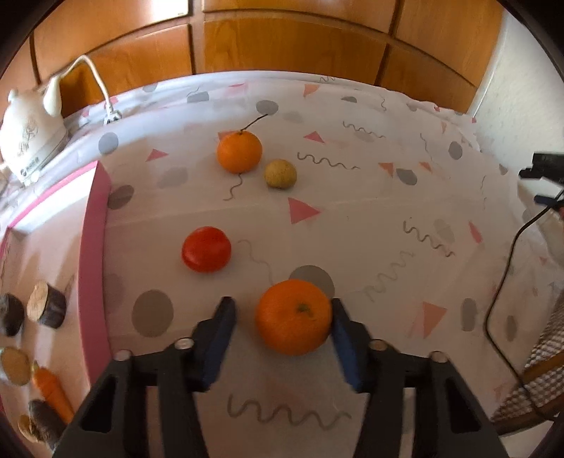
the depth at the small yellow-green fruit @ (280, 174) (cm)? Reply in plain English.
I'd say 17.2 centimetres.
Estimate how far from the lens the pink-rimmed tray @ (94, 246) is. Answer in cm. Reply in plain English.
I'd say 11.8 centimetres.
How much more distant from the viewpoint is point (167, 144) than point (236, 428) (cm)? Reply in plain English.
It's 12.4 centimetres deeper.
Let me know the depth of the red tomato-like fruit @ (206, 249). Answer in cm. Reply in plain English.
The red tomato-like fruit @ (206, 249) sits about 12.3 centimetres away.
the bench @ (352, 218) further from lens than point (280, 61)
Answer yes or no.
No.
